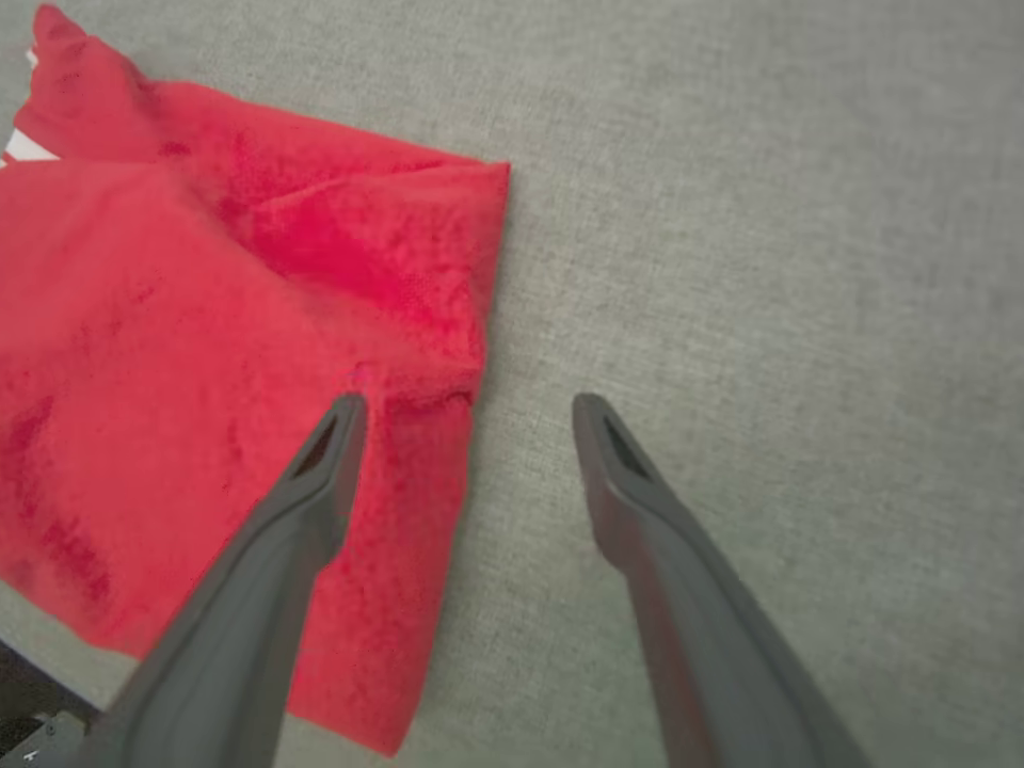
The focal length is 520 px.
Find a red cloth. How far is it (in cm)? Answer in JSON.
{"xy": [104, 316], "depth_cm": 14.8}
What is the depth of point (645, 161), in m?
0.161
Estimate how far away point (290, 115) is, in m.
0.174
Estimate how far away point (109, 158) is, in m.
0.175
